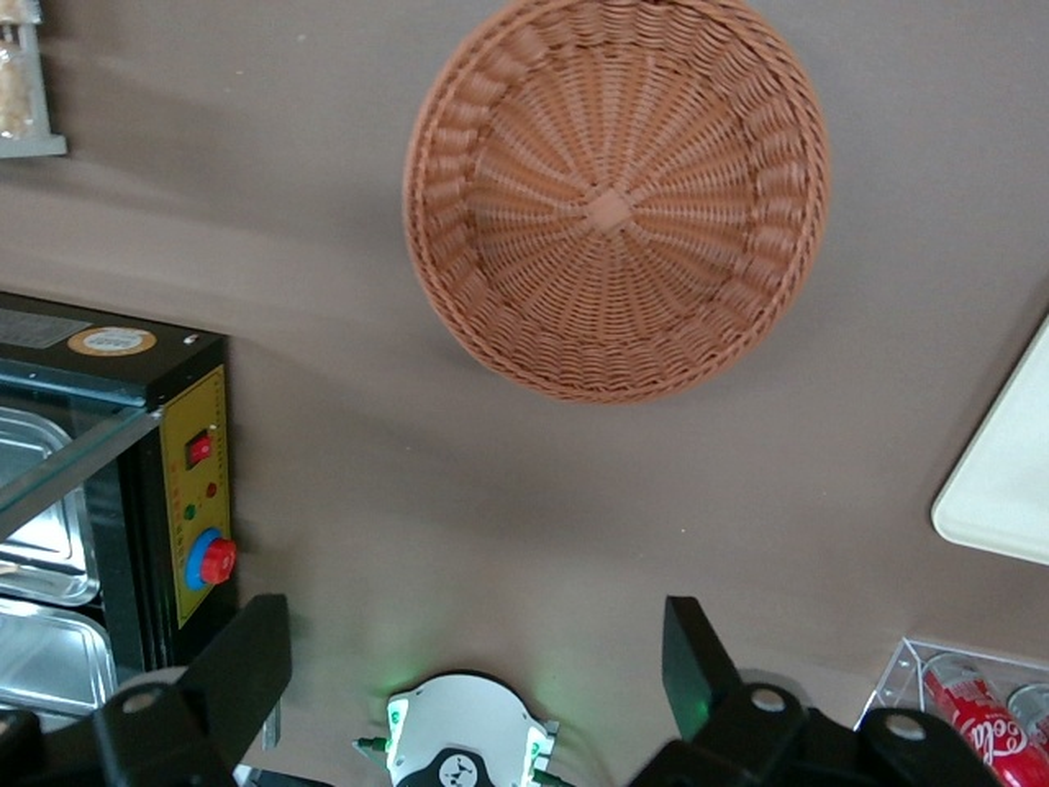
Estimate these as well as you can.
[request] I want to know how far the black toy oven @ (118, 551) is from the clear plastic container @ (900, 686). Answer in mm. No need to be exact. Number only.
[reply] 761
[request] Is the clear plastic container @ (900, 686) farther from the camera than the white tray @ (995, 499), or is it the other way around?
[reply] clear plastic container
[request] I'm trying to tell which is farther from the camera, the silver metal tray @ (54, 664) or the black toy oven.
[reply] silver metal tray
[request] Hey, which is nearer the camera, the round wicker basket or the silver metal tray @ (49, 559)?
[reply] round wicker basket
